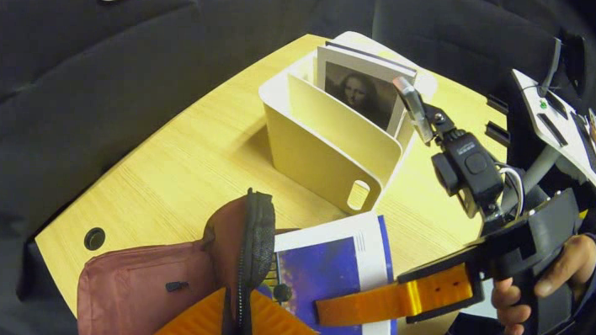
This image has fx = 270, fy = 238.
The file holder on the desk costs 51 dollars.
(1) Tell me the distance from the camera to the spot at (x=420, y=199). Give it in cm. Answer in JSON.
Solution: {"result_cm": 50.2}
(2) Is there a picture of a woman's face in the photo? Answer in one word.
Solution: Yes
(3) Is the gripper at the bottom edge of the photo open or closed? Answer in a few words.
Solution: closed on the bag's edge
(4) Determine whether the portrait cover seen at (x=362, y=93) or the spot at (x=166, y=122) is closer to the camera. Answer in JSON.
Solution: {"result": "portrait cover seen at (x=362, y=93)"}
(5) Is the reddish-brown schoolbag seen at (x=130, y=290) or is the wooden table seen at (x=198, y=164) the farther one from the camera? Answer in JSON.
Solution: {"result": "wooden table"}
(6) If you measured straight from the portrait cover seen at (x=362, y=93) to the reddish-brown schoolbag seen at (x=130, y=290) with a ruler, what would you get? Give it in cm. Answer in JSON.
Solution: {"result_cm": 51.3}
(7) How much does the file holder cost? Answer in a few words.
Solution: 51 dollars
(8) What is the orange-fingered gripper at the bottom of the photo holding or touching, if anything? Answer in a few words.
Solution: the dark-red bag
